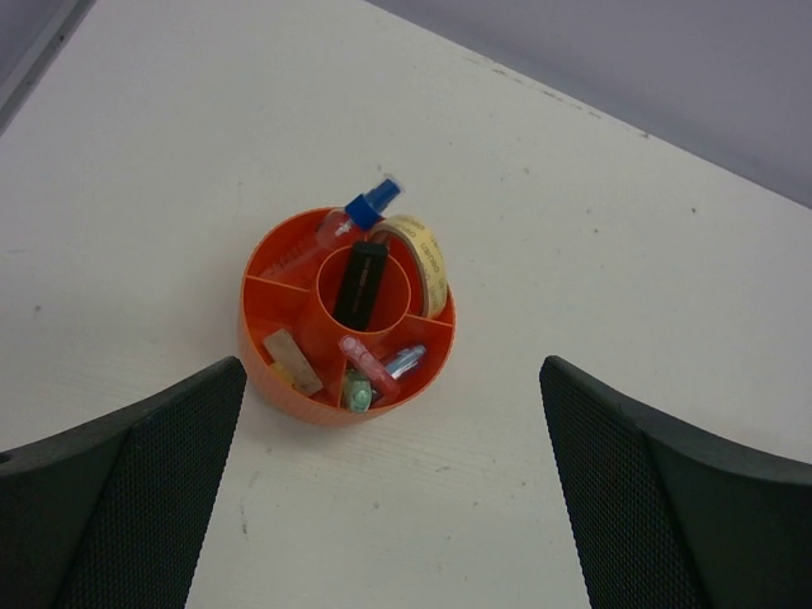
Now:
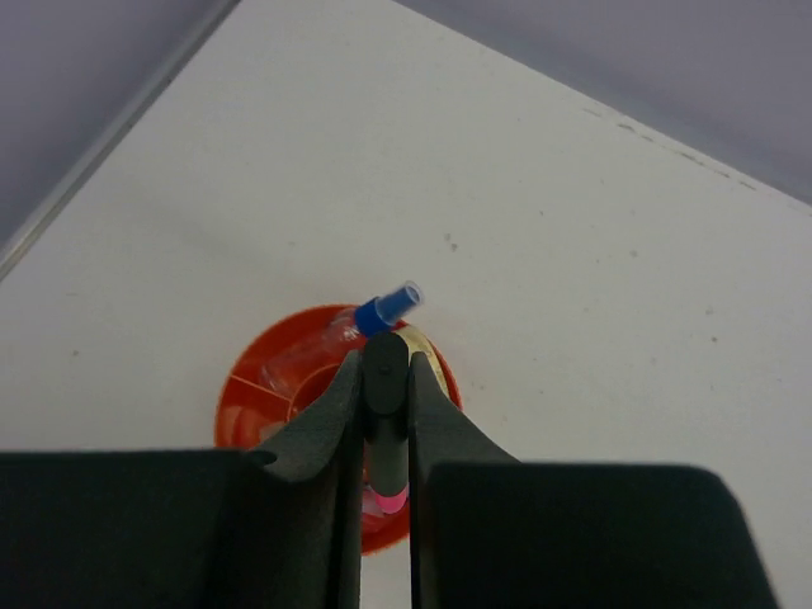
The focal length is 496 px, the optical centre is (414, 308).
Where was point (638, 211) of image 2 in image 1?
[523, 138]
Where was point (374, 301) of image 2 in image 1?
[361, 196]
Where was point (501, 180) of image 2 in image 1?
[412, 118]
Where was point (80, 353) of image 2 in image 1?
[46, 306]
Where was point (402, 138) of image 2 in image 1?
[320, 86]
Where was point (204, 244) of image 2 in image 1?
[153, 190]
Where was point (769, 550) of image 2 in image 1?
[660, 375]
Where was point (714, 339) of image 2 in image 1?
[596, 231]
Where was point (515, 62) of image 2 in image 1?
[401, 19]
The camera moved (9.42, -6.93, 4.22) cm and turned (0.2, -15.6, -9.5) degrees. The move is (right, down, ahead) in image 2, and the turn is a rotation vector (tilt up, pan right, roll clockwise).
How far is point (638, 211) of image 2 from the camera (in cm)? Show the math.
Match in image 1: (523, 138)
Lens distortion: small
With the camera's turn undone = (523, 138) rotated by (-0.2, 15.6, 9.5) degrees = (708, 155)
Parallax in x = 708 − 638 = 70 px
Pixels from centre = 708 − 414 = 294 px
Depth = (focal length × move right − pixels from centre × move ahead) ÷ parallax = (496 × 9.42 − 294 × 4.22) ÷ 70 = (4672.32 − 1240.68) ÷ 70 = 3431.64 ÷ 70 = 49.0 cm
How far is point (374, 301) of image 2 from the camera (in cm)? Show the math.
Match in image 1: (361, 196)
Lens distortion: small
With the camera's turn undone = (361, 196) rotated by (-0.2, 15.6, 9.5) degrees = (516, 200)
Parallax in x = 516 − 374 = 142 px
Pixels from centre = 516 − 414 = 102 px
Depth = (focal length × move right − pixels from centre × move ahead) ÷ parallax = (496 × 9.42 − 102 × 4.22) ÷ 142 = (4672.32 − 430.44) ÷ 142 = 4241.88 ÷ 142 = 29.9 cm
